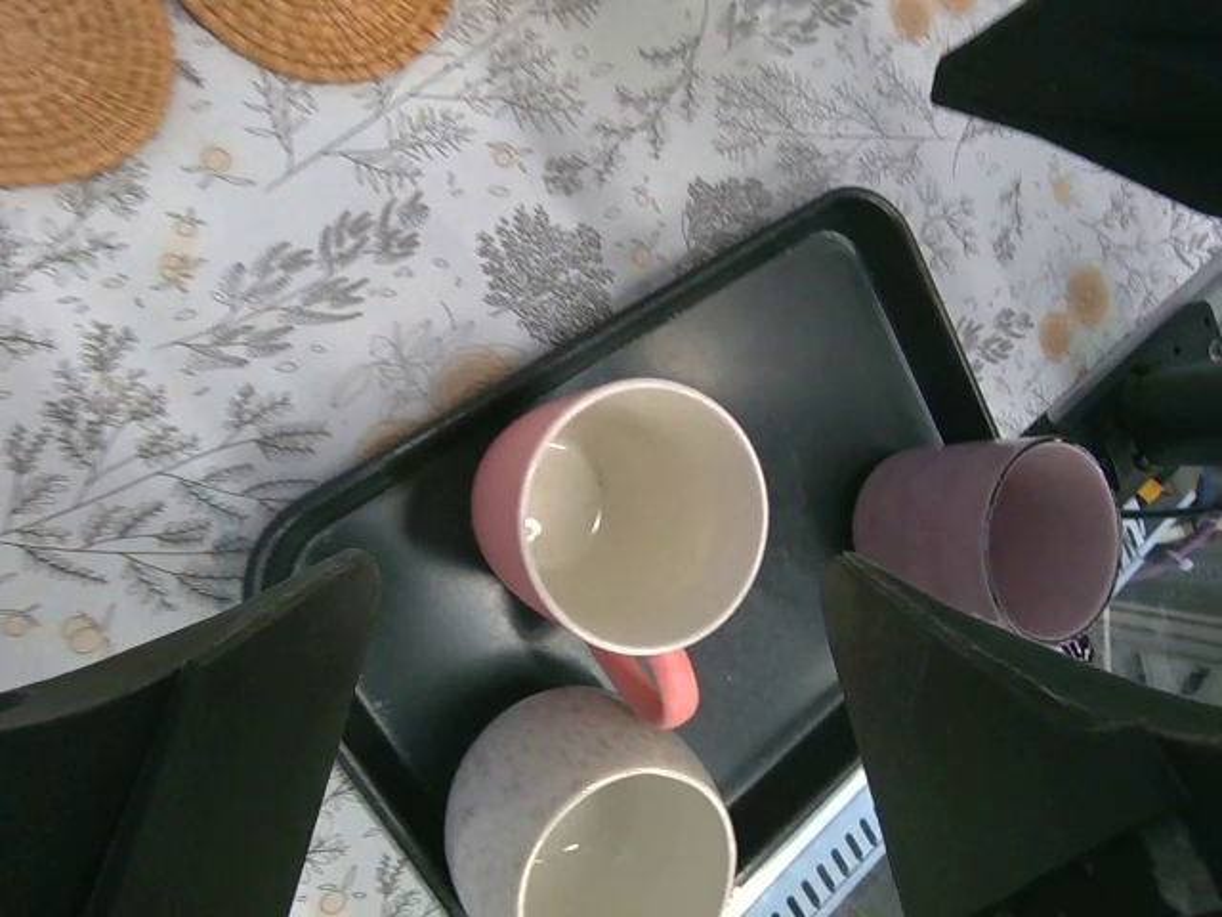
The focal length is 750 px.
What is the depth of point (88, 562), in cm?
24.8
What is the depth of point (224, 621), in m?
0.102
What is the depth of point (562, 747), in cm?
24.5
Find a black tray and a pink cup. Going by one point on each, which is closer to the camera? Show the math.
Black tray: pixel (812, 329), depth ~ 36.8 cm
Pink cup: pixel (621, 495), depth ~ 30.3 cm
Comparison: 30.3 < 36.8
Answer: pink cup
